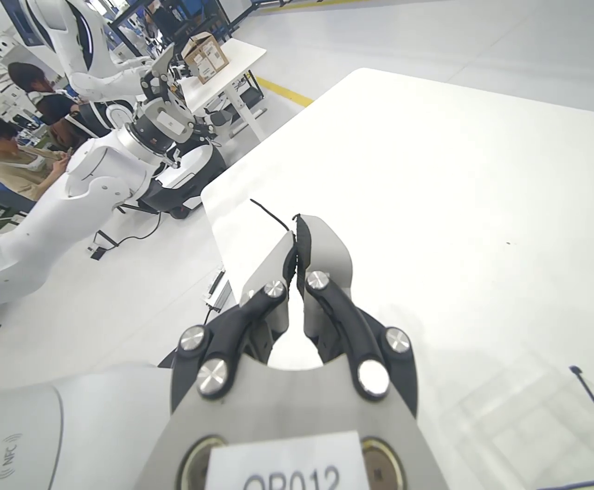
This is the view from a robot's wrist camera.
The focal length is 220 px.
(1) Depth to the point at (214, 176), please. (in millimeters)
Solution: 1790 mm
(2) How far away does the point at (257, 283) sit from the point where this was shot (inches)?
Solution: 4 in
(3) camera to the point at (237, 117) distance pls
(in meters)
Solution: 2.18 m
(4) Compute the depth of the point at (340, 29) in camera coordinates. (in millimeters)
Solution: 2121 mm
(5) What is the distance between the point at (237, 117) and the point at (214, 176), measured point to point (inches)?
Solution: 33 in
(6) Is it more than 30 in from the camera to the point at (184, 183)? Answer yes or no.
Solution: Yes
